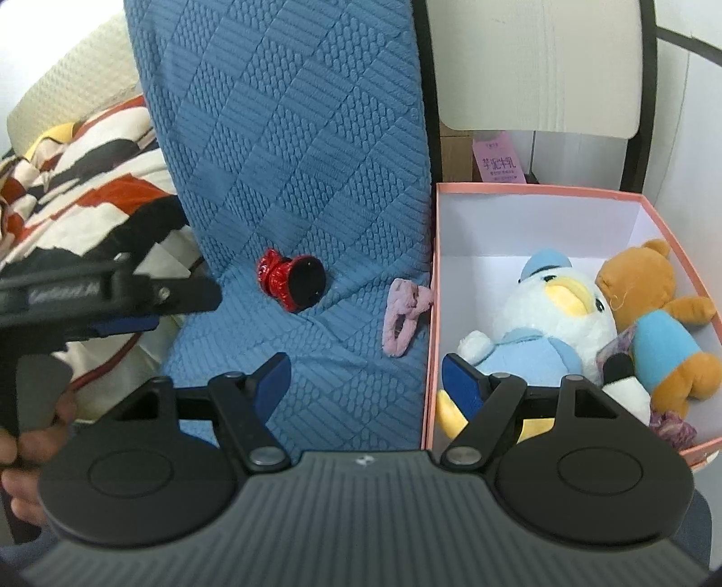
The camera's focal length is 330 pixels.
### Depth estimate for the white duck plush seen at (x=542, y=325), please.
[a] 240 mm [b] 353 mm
[a] 240 mm

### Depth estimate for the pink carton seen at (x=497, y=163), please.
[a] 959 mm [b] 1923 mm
[a] 959 mm

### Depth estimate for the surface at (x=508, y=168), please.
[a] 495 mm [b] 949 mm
[b] 949 mm

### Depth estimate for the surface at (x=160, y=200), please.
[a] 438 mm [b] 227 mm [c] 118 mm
[a] 438 mm

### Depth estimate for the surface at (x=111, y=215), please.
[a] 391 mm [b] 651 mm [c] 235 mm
[a] 391 mm

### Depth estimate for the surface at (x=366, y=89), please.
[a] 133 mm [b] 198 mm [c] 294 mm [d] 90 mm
[c] 294 mm

